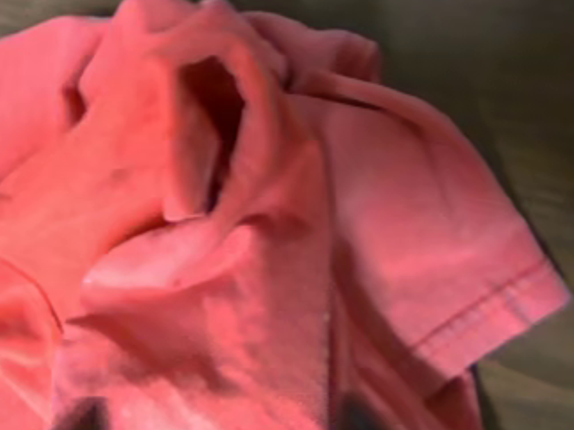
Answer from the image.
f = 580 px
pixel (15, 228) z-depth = 20.1 cm
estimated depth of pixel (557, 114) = 24.7 cm
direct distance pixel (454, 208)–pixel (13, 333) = 17.4 cm
